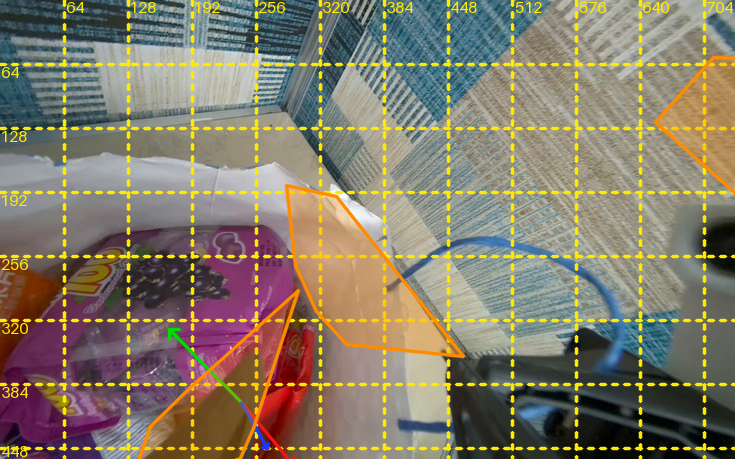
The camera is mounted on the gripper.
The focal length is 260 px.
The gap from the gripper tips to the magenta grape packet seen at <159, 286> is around 156 mm.
